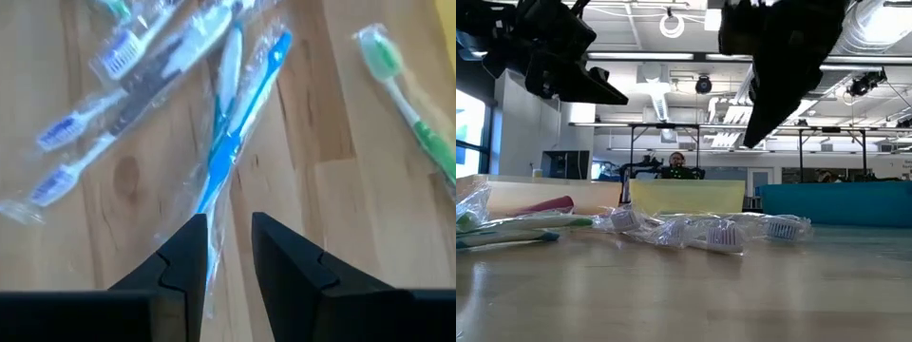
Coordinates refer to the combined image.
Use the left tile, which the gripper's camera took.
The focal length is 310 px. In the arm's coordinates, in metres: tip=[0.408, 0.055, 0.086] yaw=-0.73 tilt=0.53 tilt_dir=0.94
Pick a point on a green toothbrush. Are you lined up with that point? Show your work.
Green toothbrush: pixel (426, 147)
Where the gripper would land: (229, 223)
Offset right in the image ≈ 0.128 m
Offset up in the image ≈ 0.047 m
Image right, in the arm's axes = (cos(yaw), sin(yaw)) = (cos(-0.73), sin(-0.73)) = (0.745, -0.667)
Image up, in the arm's axes = (-sin(yaw), cos(yaw)) = (0.667, 0.745)
Move = offset right × image right + offset up × image up = 0.128 × (0.745, -0.667) + 0.047 × (0.667, 0.745) = (0.127, -0.050) m
Target = tip + move = (0.408, 0.055) + (0.127, -0.050) = (0.535, 0.005) m
Distance to move = √(0.127² + (-0.050)²) = 0.136 m
Lined up (within 0.02 m)? 0.136 ≥ 0.02, so no
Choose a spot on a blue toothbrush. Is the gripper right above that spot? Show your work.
Blue toothbrush: pixel (239, 114)
Where the gripper would land: (229, 223)
Offset right in the image ≈ 0.007 m
Offset up in the image ≈ 0.068 m
Image right, in the arm's axes = (cos(yaw), sin(yaw)) = (cos(-0.73), sin(-0.73)) = (0.745, -0.667)
Image up, in the arm's axes = (-sin(yaw), cos(yaw)) = (0.667, 0.745)
Move = offset right × image right + offset up × image up = 0.007 × (0.745, -0.667) + 0.068 × (0.667, 0.745) = (0.051, 0.046) m
Target = tip + move = (0.408, 0.055) + (0.051, 0.046) = (0.459, 0.101) m
Distance to move = √(0.051² + 0.046²) = 0.069 m
Lined up (within 0.02 m)? 0.069 ≥ 0.02, so no
